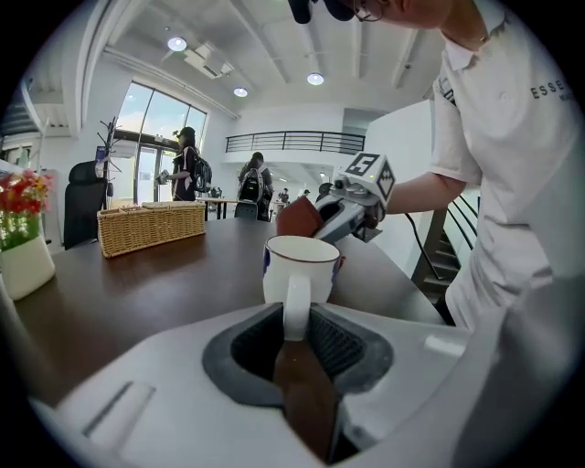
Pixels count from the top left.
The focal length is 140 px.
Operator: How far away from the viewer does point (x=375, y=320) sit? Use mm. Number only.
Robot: 66
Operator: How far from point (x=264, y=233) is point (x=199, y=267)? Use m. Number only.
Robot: 0.331
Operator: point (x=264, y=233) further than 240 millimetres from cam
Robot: Yes.
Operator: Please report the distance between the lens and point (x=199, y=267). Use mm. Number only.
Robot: 234
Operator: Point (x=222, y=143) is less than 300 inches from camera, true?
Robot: Yes.
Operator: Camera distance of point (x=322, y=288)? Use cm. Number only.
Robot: 12.1
